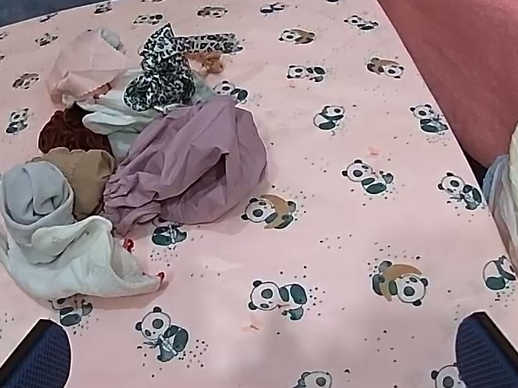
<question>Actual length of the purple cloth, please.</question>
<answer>4.4 inches</answer>
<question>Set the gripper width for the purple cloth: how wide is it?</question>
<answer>2.9 inches</answer>
